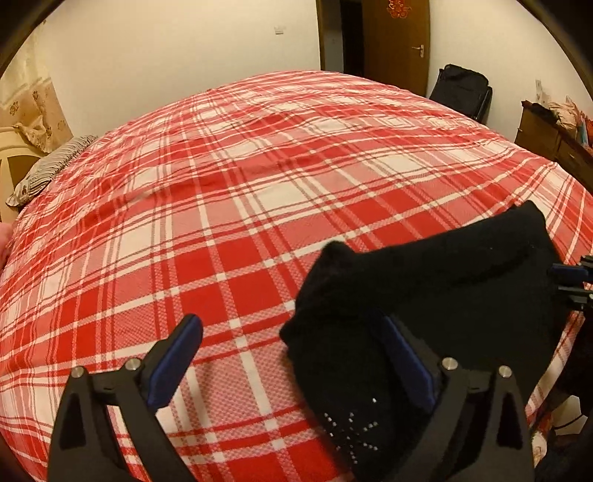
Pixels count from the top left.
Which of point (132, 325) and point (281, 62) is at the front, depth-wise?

Point (132, 325)

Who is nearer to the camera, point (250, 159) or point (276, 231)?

Point (276, 231)

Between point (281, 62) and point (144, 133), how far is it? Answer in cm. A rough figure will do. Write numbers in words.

One hundred ninety-three centimetres

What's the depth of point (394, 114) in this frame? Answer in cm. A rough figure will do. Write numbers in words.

Forty-one centimetres

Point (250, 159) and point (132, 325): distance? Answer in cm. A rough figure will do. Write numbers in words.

Twenty-five centimetres

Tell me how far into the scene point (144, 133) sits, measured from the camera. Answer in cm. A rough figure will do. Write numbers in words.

Fifty-two centimetres

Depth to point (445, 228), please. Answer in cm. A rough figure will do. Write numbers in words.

Eighteen centimetres

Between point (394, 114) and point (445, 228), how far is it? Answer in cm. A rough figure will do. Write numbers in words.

Thirty-nine centimetres

